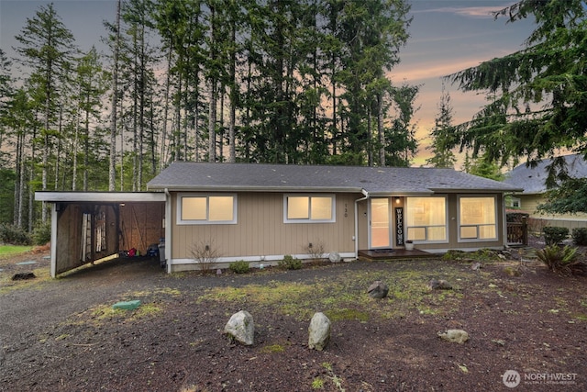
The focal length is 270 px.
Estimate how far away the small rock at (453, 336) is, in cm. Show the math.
Edges: (437, 333), (469, 338)
True size ≈ 38.4 cm
Apparent size = √((469 - 437)² + (338 - 333)²) = 32 px
Distance = focal length × true size / apparent size = 270 × 38.4 / 32 = 324.0 cm
